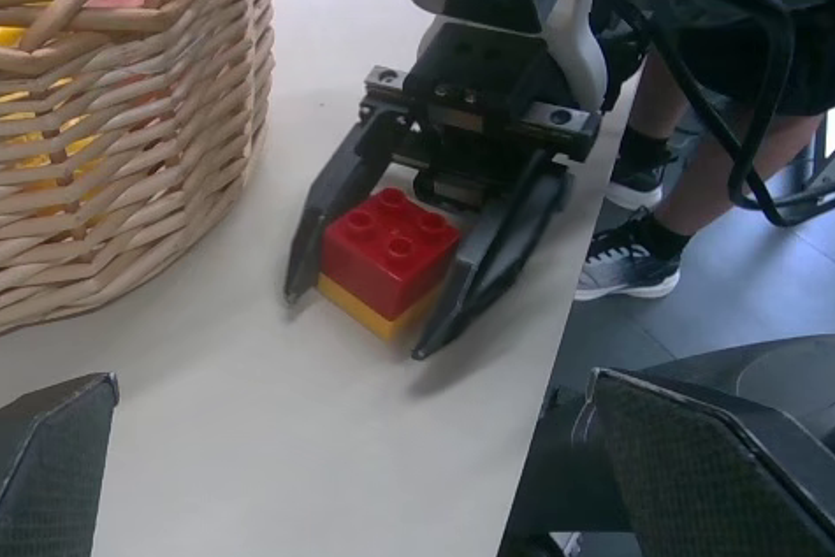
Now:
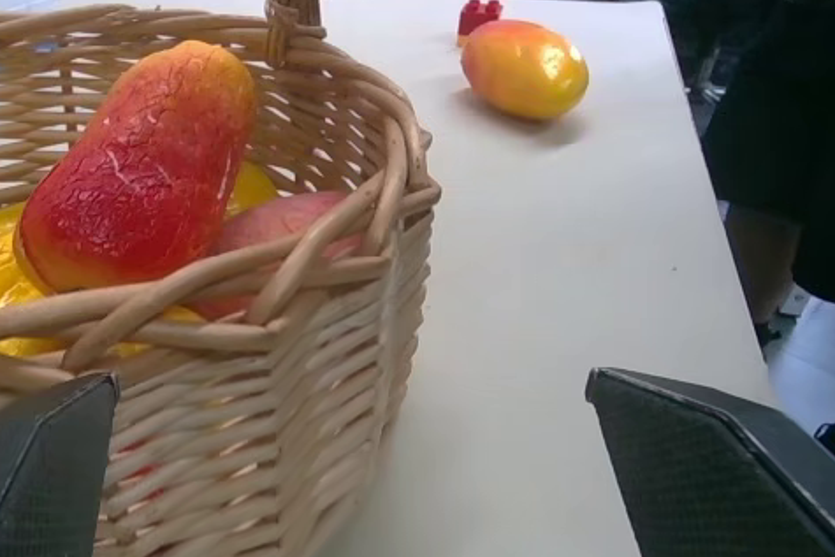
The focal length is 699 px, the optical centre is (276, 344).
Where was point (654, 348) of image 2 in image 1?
hidden
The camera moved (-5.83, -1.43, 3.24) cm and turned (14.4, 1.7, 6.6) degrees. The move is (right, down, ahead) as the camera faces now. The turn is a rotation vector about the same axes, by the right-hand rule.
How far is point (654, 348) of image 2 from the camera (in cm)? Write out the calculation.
Match in image 1: hidden, so can't triangulate
Estimated depth ≈ 26.3 cm
